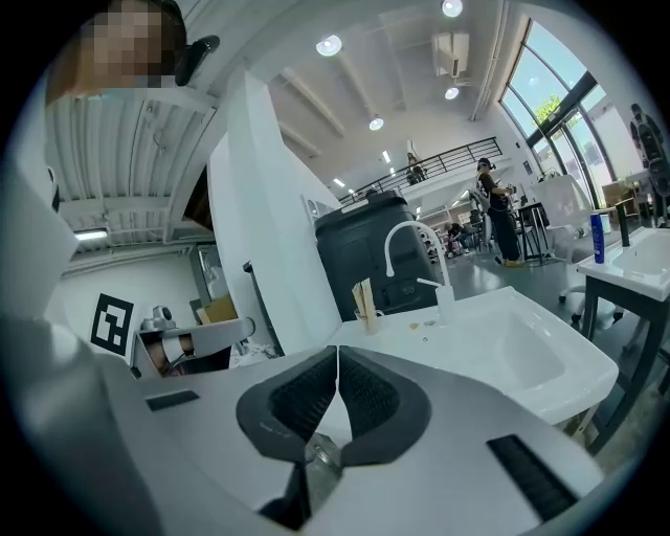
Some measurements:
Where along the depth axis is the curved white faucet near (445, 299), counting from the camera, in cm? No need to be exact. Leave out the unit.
44
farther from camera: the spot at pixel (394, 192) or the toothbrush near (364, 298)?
spot at pixel (394, 192)
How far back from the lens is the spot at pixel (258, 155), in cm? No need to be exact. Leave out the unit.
56
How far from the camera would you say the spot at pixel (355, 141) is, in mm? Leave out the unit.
4717
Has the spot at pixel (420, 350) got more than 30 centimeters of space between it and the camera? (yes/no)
yes
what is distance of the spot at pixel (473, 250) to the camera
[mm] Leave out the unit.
3474
